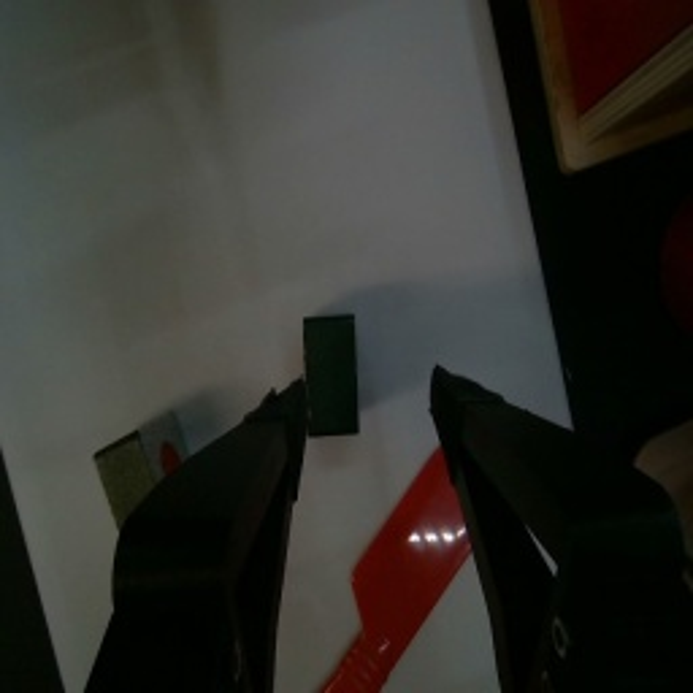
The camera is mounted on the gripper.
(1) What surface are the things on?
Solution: A flat white surface
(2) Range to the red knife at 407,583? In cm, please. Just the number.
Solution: 21.1
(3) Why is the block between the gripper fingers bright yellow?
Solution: It isn't yellow; the block between the fingers is dark green.
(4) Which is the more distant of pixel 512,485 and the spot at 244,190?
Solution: spot at 244,190
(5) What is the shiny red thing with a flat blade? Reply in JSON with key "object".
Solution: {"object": "plastic knife"}
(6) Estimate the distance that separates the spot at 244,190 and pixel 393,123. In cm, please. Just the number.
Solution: 7.5
